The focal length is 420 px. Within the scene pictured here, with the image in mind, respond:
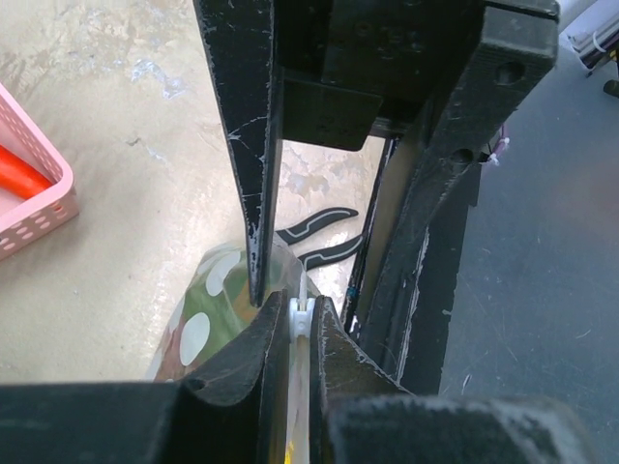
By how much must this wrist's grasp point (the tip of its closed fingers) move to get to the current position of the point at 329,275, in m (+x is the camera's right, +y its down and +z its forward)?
(0.023, 0.022, 0.294)

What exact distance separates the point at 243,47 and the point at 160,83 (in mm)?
380

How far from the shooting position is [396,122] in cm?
16.8

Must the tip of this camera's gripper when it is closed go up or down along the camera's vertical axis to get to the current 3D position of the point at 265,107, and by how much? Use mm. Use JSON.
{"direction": "up", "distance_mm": 62}

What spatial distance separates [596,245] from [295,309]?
0.60m

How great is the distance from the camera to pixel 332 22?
121 millimetres

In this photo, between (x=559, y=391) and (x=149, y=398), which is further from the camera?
(x=559, y=391)

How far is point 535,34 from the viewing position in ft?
0.33

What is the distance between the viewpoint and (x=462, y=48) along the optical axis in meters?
0.12

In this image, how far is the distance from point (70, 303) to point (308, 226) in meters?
0.23

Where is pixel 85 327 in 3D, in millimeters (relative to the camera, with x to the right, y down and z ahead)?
(-191, 81, 361)

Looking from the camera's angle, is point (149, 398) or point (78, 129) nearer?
point (149, 398)

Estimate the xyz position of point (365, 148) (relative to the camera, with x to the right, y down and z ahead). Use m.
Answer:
(0.068, -0.102, 0.506)

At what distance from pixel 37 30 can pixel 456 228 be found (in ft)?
1.64

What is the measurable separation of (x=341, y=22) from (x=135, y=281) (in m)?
0.33

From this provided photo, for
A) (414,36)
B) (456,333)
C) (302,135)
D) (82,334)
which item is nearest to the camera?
(414,36)

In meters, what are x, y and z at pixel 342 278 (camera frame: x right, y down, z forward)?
(0.036, 0.050, 0.446)

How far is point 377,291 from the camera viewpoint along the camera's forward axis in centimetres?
16.7

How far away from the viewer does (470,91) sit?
11.4 cm

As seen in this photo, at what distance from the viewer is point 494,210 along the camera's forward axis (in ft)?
1.73

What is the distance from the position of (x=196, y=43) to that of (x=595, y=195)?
0.58 m

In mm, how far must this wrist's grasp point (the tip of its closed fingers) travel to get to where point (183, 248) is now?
283

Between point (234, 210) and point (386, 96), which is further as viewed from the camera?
point (234, 210)

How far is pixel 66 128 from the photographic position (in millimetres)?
406

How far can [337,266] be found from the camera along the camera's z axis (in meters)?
0.45

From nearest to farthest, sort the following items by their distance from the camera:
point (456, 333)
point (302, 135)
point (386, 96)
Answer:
point (386, 96) < point (302, 135) < point (456, 333)

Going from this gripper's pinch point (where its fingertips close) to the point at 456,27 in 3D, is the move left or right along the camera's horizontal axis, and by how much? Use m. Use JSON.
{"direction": "right", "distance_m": 0.043}
